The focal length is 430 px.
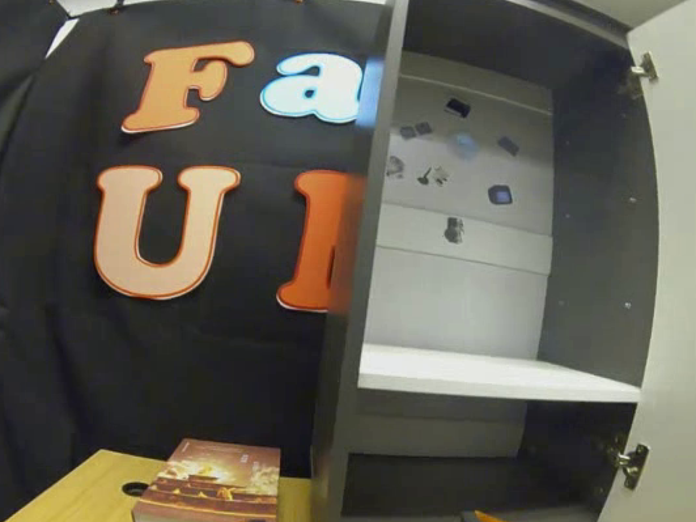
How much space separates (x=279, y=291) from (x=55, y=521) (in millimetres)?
605

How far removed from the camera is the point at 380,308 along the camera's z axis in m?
0.635

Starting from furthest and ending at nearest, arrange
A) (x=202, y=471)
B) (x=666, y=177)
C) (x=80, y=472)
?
1. (x=80, y=472)
2. (x=202, y=471)
3. (x=666, y=177)

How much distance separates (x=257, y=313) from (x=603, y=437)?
62.3 centimetres

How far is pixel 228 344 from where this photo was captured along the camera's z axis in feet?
2.473

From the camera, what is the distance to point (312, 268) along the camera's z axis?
2.544 feet

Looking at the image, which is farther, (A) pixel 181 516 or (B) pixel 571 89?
(B) pixel 571 89

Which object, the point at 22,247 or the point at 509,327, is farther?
the point at 22,247

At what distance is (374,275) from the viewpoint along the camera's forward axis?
2.098 ft

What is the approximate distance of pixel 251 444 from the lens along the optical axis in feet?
2.390

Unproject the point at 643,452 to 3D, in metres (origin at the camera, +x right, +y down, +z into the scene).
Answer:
(0.330, 0.221, 0.331)

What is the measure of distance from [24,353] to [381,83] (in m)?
0.918

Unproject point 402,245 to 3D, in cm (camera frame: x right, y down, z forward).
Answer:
(8.4, -2.9, 64.7)

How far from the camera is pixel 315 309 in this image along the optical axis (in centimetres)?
76.4

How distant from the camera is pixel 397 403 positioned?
0.598m

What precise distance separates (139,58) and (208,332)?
80.9cm

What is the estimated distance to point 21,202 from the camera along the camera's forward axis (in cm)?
75.1

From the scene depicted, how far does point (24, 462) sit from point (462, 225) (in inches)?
43.64

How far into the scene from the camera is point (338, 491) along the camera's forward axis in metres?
0.327

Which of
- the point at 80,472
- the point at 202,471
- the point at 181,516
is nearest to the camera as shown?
the point at 181,516

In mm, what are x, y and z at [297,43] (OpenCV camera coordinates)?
(-120, -606, 886)

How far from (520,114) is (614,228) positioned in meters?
0.335

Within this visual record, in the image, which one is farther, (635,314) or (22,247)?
(22,247)
